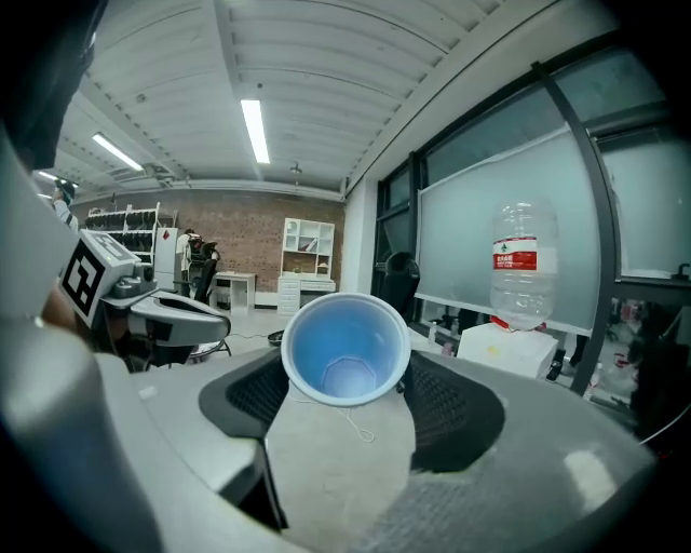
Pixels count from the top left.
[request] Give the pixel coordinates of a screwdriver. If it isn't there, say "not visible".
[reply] not visible
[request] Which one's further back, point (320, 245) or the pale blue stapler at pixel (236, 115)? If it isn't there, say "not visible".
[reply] not visible
[request] Point to the cup. If it isn't there, say "not visible".
[reply] (347, 349)
